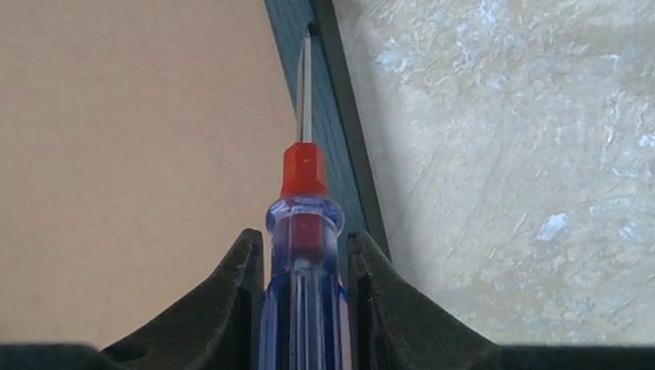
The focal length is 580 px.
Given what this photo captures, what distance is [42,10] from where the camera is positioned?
0.240 m

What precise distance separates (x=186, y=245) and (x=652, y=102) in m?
0.209

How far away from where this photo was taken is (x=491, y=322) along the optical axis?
0.926 feet

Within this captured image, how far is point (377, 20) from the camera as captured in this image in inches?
8.90

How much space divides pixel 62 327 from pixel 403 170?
22.2cm

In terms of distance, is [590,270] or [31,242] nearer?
[590,270]

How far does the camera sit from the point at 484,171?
245 mm

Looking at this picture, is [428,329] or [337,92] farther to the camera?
[337,92]

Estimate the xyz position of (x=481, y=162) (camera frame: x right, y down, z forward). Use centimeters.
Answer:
(6.4, -1.0, 24.4)

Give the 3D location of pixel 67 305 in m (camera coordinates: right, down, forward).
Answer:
(-0.146, 0.068, 0.322)

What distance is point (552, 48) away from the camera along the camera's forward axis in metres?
0.216

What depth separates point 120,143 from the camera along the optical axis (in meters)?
0.261

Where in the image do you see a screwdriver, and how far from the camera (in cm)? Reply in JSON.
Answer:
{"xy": [304, 307], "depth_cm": 12.5}

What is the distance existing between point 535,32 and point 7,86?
0.749ft

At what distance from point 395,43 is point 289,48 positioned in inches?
1.67

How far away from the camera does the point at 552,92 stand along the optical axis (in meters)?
0.223

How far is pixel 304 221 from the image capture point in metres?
0.142

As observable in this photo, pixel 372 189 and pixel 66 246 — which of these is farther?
pixel 66 246
